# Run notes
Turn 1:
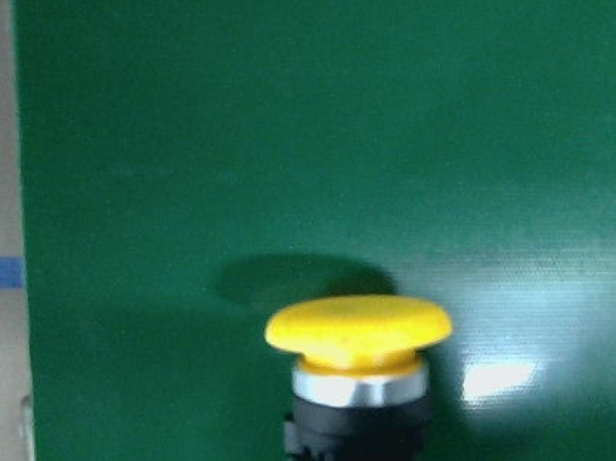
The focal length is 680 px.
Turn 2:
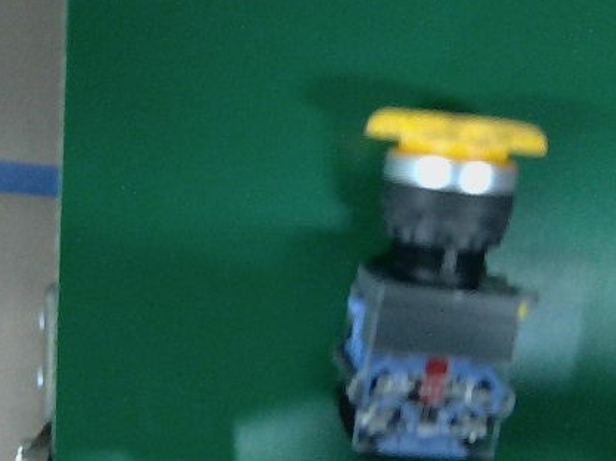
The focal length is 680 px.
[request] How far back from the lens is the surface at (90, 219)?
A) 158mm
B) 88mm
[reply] A
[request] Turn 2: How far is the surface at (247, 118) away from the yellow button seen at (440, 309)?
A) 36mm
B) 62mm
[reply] B
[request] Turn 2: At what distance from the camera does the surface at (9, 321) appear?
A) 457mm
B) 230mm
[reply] B
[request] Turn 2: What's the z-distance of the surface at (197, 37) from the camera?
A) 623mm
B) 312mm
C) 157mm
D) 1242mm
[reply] C
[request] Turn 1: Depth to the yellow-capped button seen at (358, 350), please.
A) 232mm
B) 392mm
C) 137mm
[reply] C
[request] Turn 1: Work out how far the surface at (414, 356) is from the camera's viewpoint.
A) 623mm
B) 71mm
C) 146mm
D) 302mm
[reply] C
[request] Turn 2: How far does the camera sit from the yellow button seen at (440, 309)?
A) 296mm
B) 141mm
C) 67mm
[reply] B
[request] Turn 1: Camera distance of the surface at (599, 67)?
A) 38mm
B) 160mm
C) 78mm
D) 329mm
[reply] B
